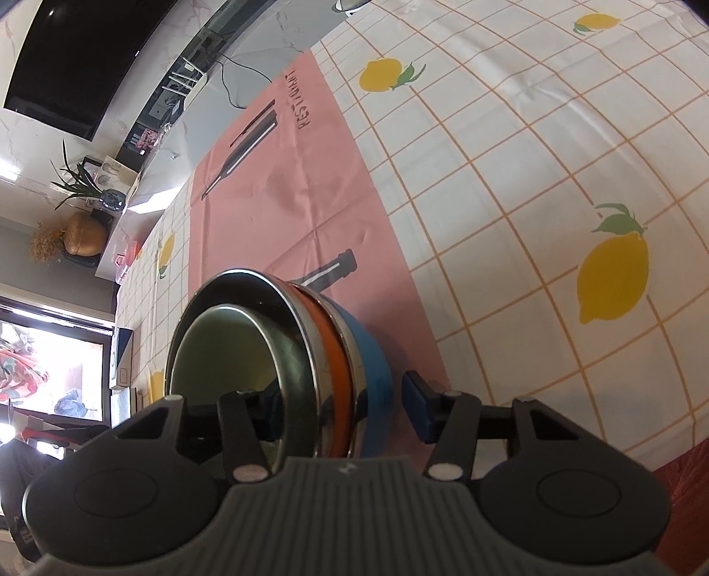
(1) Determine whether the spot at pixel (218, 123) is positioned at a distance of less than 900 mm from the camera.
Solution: No.
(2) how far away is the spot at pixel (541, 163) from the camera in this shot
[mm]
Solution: The depth is 165 mm.
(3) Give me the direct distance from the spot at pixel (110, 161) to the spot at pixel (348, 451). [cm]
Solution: The distance is about 220.0 cm.
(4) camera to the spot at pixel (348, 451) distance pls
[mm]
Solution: Roughly 116 mm from the viewpoint.
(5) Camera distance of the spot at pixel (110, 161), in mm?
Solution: Close to 1508 mm.
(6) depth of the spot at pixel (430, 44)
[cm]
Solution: Somewhere near 24.4 cm.
